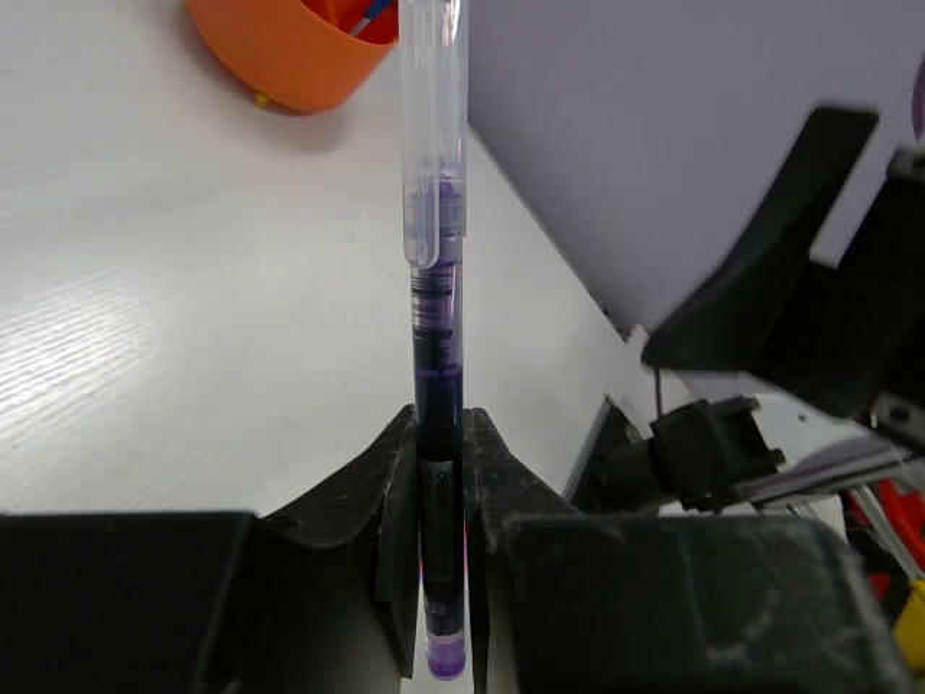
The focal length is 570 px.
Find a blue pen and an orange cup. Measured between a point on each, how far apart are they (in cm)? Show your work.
Blue pen: pixel (431, 25), depth ≈ 8.6 cm
Orange cup: pixel (294, 51), depth ≈ 40.1 cm
Difference across the image ≈ 20.4 cm
Depth difference = 40.1 - 8.6 = 31.5 cm
Straight-line distance = √(difference across the image² + depth difference²) = √(20.4² + 31.5²) = 37.5 cm
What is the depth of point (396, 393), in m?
0.410
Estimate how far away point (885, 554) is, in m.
1.226
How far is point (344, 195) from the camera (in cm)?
46.7
